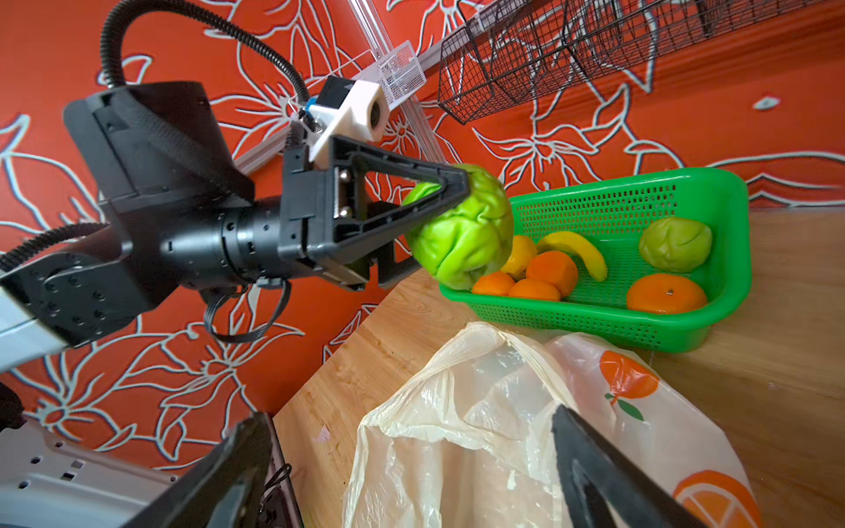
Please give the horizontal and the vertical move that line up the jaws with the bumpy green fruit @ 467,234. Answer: right: 3.3 cm, then up: 2.3 cm
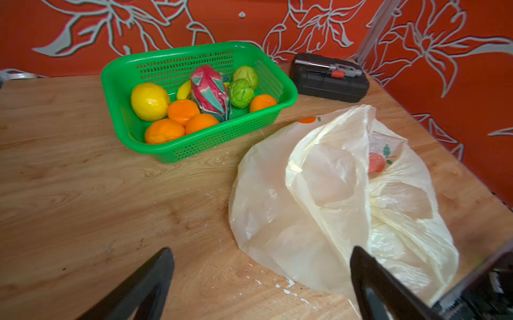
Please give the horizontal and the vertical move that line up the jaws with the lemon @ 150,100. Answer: left: 22.6 cm, then up: 1.2 cm
